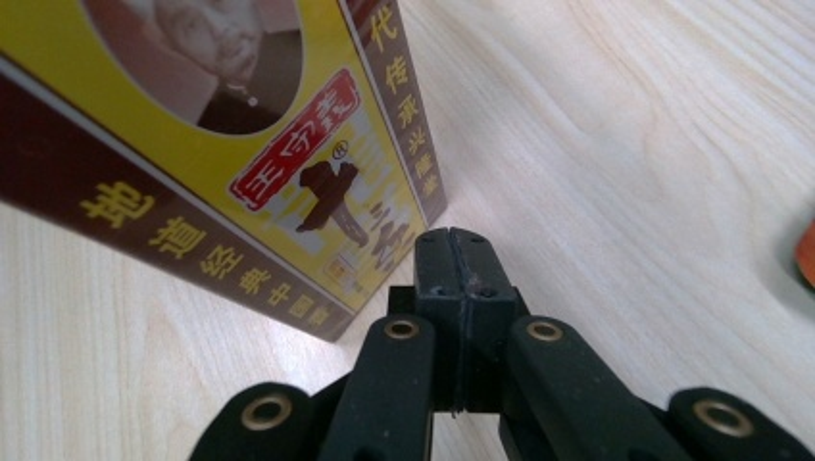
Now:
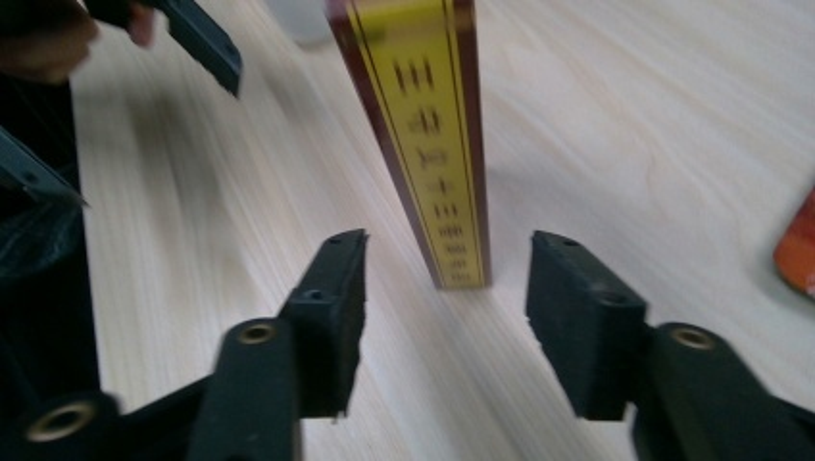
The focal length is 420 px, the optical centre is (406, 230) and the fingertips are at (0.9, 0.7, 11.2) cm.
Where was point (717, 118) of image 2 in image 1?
[740, 66]
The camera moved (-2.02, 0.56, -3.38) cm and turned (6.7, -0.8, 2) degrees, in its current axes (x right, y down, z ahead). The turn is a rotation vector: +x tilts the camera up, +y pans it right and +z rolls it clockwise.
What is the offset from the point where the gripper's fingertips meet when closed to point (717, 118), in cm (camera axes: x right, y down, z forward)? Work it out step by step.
Same point in image 1: (740, 66)
Lens distortion: small
Corrected for the turn = (740, 66) rotated by (-6.7, 0.8, -2) degrees = (731, 108)
Shift in x = 731 - 717 = 14 px
Pixels from centre = 731 - 406 = 325 px
Depth = (focal length × move right - pixels from centre × move ahead) / shift = (420 × (-2.02) - 325 × (-3.38)) / 14 = (-848.4 - (-1098.5)) / 14 = 250.1 / 14 = 17.9 cm
Right of the camera ≈ 13.4 cm
Down from the camera ≈ -4.9 cm
Offset = (right, down, depth) - fingertips = (13.4, -4.9, 17.9) - (0.9, 0.7, 11.2) = (12.5, -5.6, 6.7) cm
Between the fingers? no
